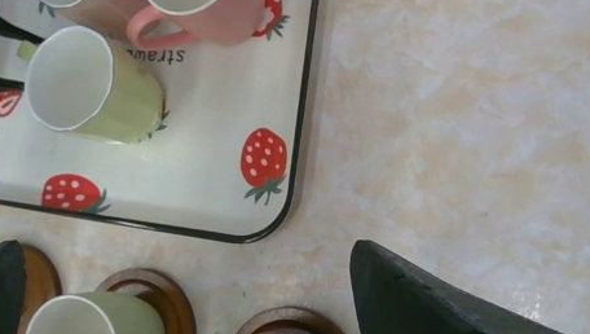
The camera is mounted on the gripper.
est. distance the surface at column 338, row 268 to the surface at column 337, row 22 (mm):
207
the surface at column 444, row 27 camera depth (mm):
472
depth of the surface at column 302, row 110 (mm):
470
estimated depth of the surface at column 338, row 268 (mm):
461
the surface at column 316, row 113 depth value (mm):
484
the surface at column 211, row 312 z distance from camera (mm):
478
